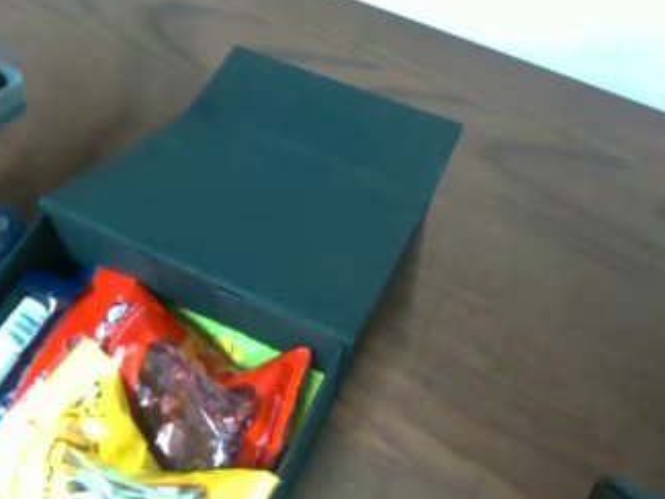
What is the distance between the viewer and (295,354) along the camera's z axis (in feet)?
1.183

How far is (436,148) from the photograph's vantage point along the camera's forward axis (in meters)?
0.524

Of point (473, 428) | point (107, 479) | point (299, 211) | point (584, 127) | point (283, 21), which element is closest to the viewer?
point (107, 479)

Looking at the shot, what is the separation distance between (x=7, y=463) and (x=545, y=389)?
321 mm

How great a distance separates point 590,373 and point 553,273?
7.3 centimetres

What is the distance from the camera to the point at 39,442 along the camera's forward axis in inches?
12.26

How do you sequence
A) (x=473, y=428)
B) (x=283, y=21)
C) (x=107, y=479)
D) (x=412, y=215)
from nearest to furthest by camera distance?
(x=107, y=479) < (x=473, y=428) < (x=412, y=215) < (x=283, y=21)

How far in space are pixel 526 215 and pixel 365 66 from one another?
0.182m

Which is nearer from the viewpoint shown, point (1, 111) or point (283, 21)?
point (1, 111)

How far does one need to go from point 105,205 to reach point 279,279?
0.116 m

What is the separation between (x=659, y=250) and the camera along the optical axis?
492 mm

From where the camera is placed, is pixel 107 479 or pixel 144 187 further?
pixel 144 187

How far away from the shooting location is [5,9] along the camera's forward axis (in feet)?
1.893

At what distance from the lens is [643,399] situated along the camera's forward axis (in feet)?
1.420

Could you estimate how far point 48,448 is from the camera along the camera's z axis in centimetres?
30.4

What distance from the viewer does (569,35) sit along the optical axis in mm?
574

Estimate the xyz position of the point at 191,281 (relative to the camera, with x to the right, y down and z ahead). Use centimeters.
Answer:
(-8.1, 1.8, 37.3)

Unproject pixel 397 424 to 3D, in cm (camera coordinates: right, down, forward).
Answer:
(3.9, 10.8, 41.1)

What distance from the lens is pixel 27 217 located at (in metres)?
0.466

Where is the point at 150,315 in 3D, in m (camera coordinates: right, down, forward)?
(-0.105, 0.038, 0.371)

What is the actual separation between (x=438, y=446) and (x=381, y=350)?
0.228 feet

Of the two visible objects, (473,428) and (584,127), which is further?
(584,127)

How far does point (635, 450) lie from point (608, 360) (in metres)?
0.058
